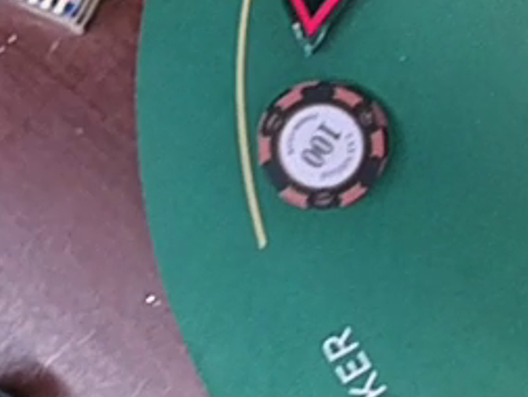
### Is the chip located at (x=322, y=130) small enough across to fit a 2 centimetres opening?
nope

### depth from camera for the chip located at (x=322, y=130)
22.3 centimetres

